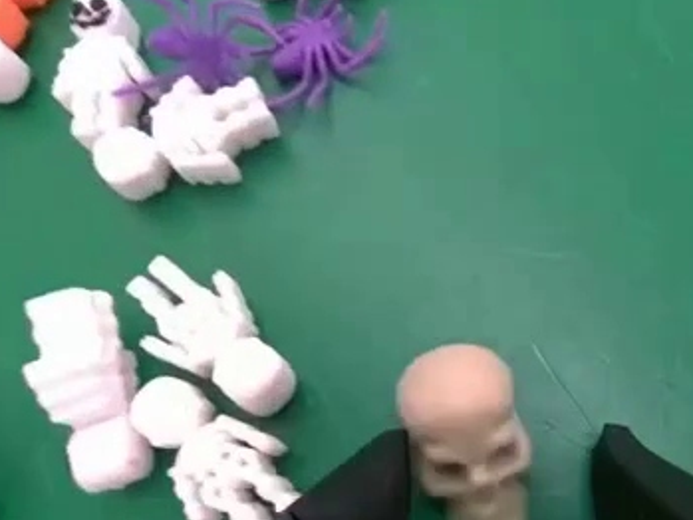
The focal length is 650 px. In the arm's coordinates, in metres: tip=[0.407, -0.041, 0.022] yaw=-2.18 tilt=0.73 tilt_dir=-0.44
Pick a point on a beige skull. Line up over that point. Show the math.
Beige skull: at (465, 445)
Where the gripper would land: (500, 457)
Offset right in the picture ≈ -0.004 m
Offset up in the picture ≈ -0.001 m
Picture right, in the arm's axes = (cos(yaw), sin(yaw)) = (cos(-2.18), sin(-2.18)) = (-0.572, -0.820)
Picture up, in the arm's axes = (-sin(yaw), cos(yaw)) = (0.820, -0.572)
Move = offset right × picture right + offset up × picture up = -0.004 × (-0.572, -0.820) + (-0.001) × (0.820, -0.572) = (0.001, 0.004) m
Target = tip + move = (0.407, -0.041) + (0.001, 0.004) = (0.408, -0.037) m
Length of the move = √(0.001² + 0.004²) = 0.004 m
Already lined up (within 0.02 m)? 0.004 < 0.02, so yes
